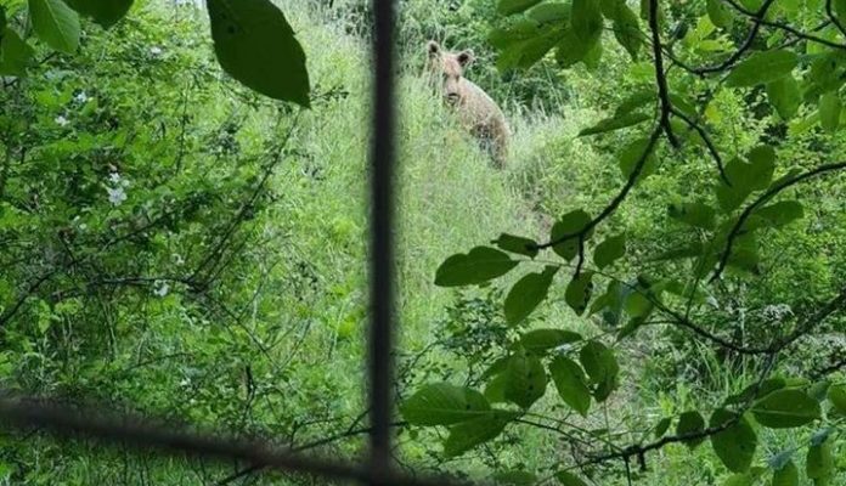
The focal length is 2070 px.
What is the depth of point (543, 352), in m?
2.116
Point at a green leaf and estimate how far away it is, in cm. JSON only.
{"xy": [443, 405], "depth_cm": 201.4}
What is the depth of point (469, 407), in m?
2.023
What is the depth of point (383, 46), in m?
1.629
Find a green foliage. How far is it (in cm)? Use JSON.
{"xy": [474, 267], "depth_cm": 203.1}
